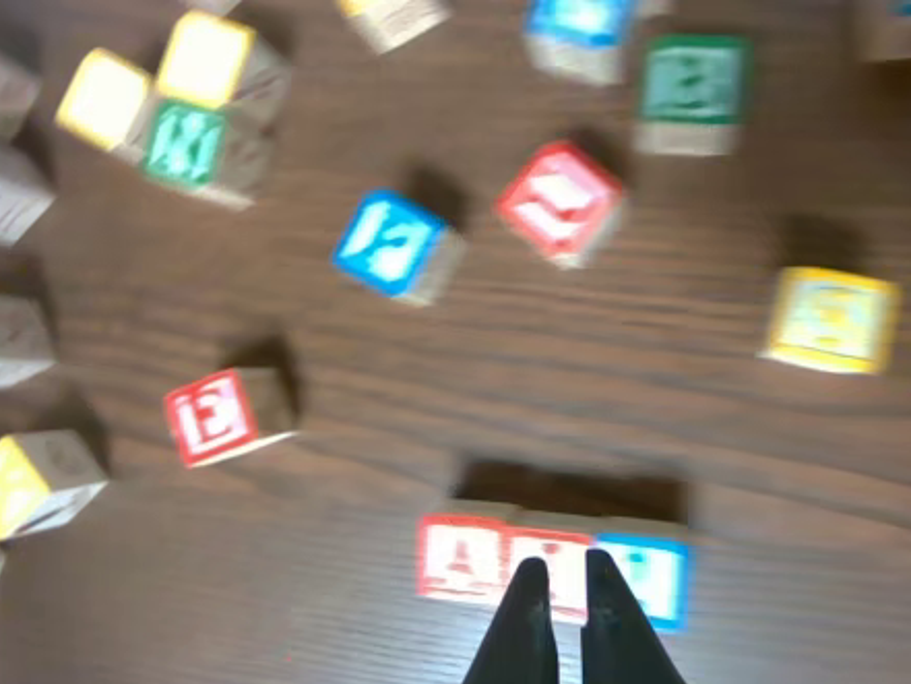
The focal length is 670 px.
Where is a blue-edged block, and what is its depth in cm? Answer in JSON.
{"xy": [387, 244], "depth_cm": 23.7}
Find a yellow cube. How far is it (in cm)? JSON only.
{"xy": [833, 319], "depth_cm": 21.4}
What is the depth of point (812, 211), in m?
0.245
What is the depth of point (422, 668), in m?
0.263
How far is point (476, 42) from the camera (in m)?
0.266
